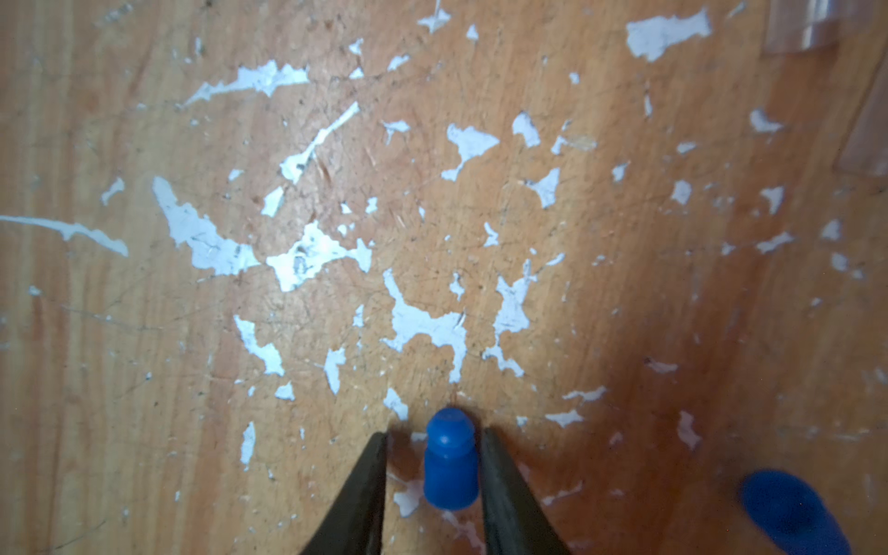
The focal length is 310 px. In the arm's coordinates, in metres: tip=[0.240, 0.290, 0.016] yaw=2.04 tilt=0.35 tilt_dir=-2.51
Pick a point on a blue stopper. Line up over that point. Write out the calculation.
Blue stopper: pixel (451, 453)
Going straight down, the gripper lands at: (436, 447)
Error right in the picture ≈ 0.004 m
Error up in the picture ≈ 0.004 m
Picture right, in the arm's axes = (cos(yaw), sin(yaw)) = (cos(2.04), sin(2.04)) = (-0.452, 0.892)
Picture up, in the arm's axes = (-sin(yaw), cos(yaw)) = (-0.892, -0.452)
Move = error right * picture right + error up * picture up = 0.004 * (-0.452, 0.892) + 0.004 * (-0.892, -0.452) = (-0.005, 0.002) m
New position = tip + move = (0.240, 0.290) + (-0.005, 0.002) = (0.235, 0.292) m
Distance to move = sqrt((-0.005)^2 + 0.002^2) = 0.005 m
Already lined up (within 0.02 m)? 0.005 < 0.02, so yes
